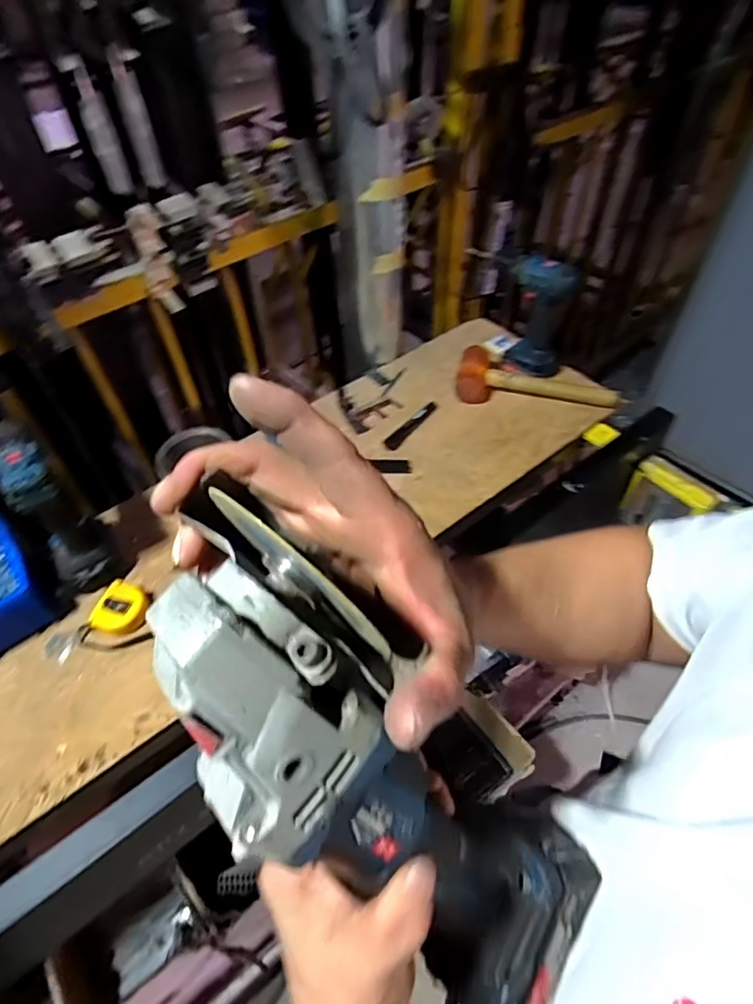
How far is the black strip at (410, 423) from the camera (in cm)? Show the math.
Opposite edges: (386, 448), (436, 404)
Real span ≈ 11.8 cm
Span in pixels = sqrt((436 - 386)^2 + (448 - 404)^2) = 67 px
Focal length ≈ 550 px
Depth = focal length * real span / span in pixels = 550 * 11.8 / 67 = 96.9 cm
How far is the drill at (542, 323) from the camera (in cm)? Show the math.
Opposite edges: (547, 257), (520, 371)
Real span ≈ 21.2 cm
Span in pixels = sqrt((547 - 520)^2 + (371 - 257)^2) = 117 px
Depth = focal length * real span / span in pixels = 550 * 21.2 / 117 = 99.7 cm
